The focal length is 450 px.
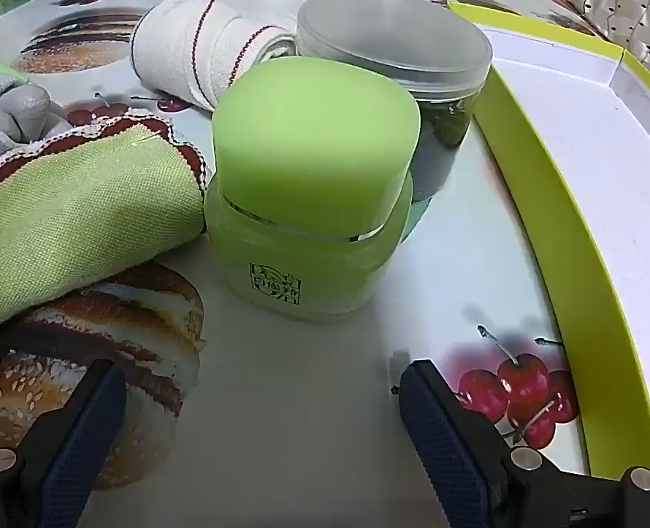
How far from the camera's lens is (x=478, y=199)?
174 millimetres

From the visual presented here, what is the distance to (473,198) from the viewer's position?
0.174 metres

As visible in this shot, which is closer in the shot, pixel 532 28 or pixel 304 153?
pixel 304 153

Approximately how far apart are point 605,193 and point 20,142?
25.4 cm

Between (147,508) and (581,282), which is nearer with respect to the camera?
(147,508)

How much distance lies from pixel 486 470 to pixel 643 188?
202 mm

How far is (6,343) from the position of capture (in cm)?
11.4

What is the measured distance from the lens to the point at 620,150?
21.4cm

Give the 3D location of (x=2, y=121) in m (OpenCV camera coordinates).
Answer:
(-0.112, -0.051, 0.122)

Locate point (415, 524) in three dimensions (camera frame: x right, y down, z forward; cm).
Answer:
(2.6, 6.7, 10.1)

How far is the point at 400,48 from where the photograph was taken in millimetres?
126

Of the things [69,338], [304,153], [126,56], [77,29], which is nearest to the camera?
[304,153]

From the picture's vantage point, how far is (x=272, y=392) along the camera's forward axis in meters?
0.119

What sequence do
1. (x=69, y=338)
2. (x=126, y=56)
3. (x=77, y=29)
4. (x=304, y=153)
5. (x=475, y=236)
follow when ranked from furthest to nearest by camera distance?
(x=77, y=29) → (x=126, y=56) → (x=475, y=236) → (x=69, y=338) → (x=304, y=153)

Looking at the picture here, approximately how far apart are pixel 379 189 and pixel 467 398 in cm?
7.1

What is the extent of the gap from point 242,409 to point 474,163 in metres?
0.141

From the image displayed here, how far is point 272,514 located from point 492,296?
0.098 meters

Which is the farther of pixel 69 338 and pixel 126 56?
pixel 126 56

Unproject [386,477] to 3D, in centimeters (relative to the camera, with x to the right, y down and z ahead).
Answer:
(1.8, 5.6, 10.9)

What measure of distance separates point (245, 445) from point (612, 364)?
4.04 inches

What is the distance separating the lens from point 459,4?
22.3 cm

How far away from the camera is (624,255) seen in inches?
6.46

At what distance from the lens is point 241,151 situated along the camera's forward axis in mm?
91
